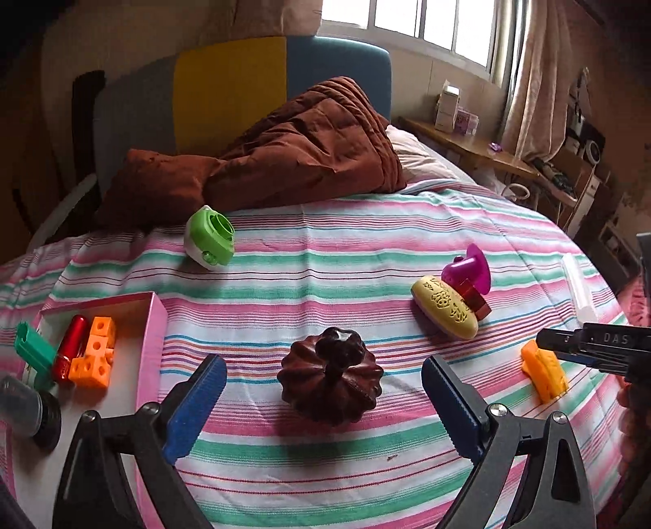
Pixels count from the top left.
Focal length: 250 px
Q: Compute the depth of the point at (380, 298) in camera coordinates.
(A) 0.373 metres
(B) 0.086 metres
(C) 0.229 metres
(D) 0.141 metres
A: (C)
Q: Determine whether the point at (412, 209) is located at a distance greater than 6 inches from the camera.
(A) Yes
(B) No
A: (A)
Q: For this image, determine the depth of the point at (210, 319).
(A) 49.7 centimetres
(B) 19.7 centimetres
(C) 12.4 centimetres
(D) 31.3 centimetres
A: (B)
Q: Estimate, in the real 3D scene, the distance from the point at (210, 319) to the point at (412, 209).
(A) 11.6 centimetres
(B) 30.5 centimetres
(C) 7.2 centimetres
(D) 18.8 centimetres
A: (B)
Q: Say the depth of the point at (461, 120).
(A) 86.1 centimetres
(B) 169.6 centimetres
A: (A)
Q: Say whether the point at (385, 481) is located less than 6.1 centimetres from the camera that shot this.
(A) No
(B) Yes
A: (A)
